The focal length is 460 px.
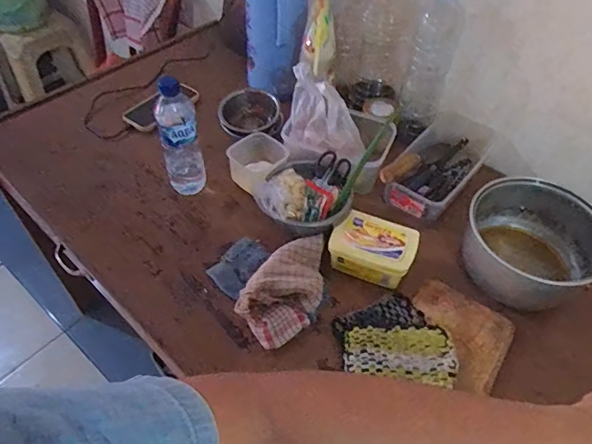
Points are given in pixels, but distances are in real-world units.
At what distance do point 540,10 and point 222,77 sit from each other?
78.2 cm

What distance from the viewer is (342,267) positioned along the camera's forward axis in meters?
0.74

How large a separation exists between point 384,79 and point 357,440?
0.85m

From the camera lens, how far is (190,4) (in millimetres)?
1329

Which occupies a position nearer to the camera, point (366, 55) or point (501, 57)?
point (501, 57)

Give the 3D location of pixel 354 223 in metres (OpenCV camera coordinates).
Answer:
(0.095, 0.003, 0.758)

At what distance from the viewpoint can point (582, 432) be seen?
28.2cm

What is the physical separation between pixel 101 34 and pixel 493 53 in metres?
1.31

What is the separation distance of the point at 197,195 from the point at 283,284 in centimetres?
30.7

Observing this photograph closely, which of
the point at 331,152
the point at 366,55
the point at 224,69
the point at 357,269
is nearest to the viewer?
the point at 357,269

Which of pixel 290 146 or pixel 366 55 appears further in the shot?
pixel 366 55

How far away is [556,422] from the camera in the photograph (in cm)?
28.4

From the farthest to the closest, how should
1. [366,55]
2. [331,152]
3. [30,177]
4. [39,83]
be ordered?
[39,83]
[30,177]
[366,55]
[331,152]

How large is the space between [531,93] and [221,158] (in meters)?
0.59

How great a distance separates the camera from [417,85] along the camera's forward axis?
924 mm

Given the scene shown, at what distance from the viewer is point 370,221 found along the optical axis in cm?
76.7

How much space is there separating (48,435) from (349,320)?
532 millimetres

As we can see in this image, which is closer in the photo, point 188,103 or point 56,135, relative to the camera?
point 188,103

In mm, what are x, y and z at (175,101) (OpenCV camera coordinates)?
(-202, -202, 771)

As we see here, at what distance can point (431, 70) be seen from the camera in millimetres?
897

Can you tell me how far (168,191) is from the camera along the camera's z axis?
0.88 meters

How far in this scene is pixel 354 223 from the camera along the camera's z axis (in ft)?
2.49

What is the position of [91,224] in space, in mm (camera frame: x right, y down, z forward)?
(-392, 4, 884)
